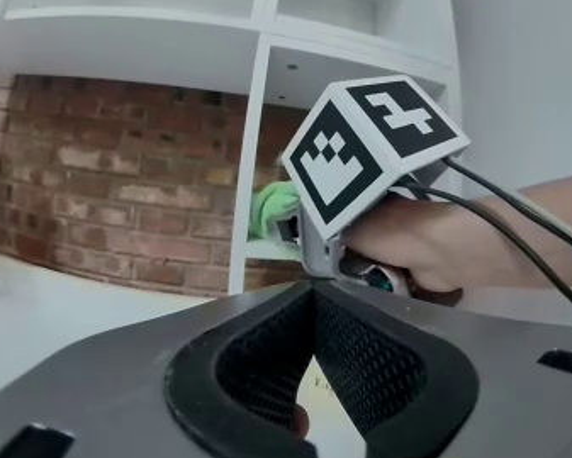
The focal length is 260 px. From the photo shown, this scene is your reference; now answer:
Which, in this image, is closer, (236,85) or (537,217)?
(537,217)

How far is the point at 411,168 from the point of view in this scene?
4.18 inches

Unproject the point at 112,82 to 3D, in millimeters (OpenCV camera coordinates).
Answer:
(-420, -317, 479)

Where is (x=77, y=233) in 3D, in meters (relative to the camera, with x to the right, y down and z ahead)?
(-0.490, 0.037, 0.536)

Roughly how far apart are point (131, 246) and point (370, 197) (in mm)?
591

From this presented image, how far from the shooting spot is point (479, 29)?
0.476 metres

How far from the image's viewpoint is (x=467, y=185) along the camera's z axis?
630 mm

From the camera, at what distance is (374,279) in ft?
0.568

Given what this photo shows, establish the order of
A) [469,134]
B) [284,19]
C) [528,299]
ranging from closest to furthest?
[284,19] → [528,299] → [469,134]

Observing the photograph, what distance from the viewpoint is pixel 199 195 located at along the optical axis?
55.8 centimetres

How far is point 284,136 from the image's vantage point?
558 mm

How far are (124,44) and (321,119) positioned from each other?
0.367m

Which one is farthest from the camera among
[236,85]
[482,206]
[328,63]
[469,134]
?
[469,134]

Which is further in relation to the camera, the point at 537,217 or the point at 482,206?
the point at 482,206

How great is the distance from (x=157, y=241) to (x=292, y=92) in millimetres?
435

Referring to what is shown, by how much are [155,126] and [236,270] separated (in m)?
0.428

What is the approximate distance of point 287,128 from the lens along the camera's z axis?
55.5 cm

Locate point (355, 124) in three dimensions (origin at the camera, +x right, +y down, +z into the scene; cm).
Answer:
(3.4, -5.0, 11.6)

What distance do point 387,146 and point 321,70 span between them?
0.253m

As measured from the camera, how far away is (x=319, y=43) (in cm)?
25.0

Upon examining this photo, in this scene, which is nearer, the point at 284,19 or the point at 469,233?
the point at 469,233

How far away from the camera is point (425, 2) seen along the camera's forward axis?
0.292m

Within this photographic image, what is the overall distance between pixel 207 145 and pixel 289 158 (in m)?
0.441
